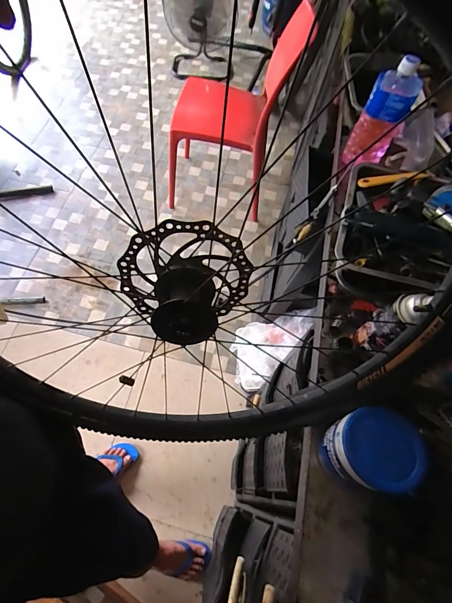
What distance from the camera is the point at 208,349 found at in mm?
1545

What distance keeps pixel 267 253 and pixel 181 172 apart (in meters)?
0.77

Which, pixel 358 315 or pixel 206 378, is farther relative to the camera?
pixel 206 378

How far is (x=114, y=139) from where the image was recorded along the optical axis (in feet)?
6.89

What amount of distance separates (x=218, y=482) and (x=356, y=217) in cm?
106.4

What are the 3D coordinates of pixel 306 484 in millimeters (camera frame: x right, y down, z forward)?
(112, 266, 492)

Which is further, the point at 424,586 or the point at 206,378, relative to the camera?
the point at 206,378

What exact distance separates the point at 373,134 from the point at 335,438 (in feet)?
2.13

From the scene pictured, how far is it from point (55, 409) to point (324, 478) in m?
0.41

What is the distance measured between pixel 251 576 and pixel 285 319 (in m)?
0.85

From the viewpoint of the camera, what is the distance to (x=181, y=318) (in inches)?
12.84

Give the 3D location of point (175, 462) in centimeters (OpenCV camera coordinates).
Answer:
(-20.5, 63.0, 126.3)

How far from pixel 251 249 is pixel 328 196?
1060 mm

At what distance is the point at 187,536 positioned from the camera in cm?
112.6

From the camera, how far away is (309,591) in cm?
44.0

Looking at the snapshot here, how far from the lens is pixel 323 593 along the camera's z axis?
0.44m

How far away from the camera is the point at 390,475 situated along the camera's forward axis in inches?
17.30

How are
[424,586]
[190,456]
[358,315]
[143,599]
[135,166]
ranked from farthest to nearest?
1. [135,166]
2. [190,456]
3. [143,599]
4. [358,315]
5. [424,586]

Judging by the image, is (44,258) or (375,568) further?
(44,258)

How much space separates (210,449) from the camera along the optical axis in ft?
4.37

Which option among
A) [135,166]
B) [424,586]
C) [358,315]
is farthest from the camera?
[135,166]

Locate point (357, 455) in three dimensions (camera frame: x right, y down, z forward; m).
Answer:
(0.165, 0.200, 0.449)

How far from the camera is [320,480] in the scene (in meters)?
0.50
